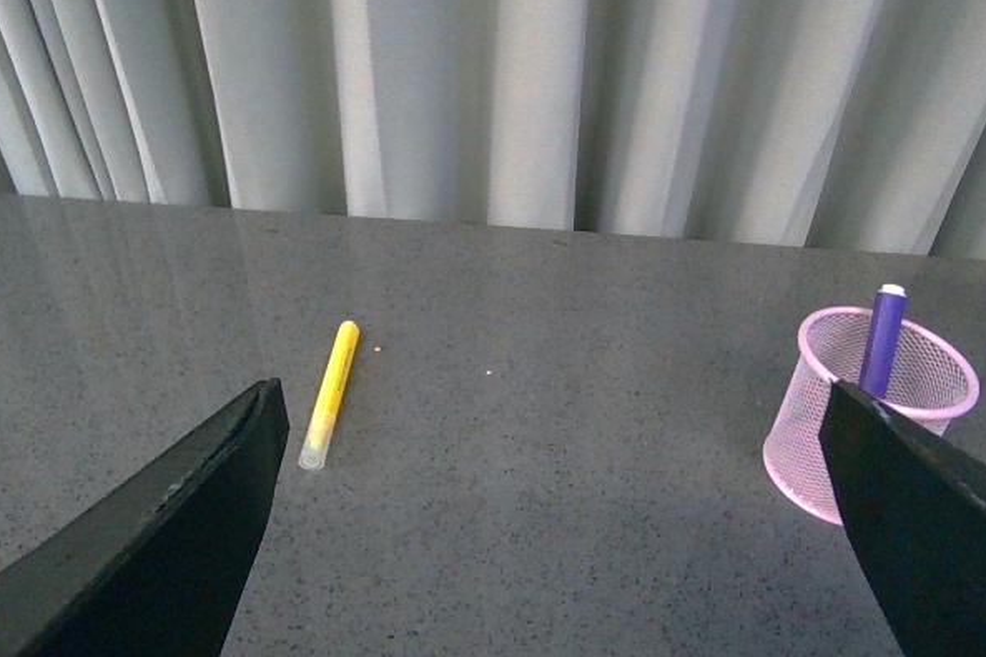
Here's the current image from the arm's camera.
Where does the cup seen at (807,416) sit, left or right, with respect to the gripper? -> right
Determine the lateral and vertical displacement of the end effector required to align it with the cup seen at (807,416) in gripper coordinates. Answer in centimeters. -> right: 17.2, down: 18.9
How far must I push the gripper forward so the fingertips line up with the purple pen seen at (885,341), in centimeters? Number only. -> 22.6
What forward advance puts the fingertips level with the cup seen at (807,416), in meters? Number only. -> 0.202
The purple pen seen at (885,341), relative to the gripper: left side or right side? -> right
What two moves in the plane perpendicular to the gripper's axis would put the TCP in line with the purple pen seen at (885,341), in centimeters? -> right: 21.9, down: 15.5
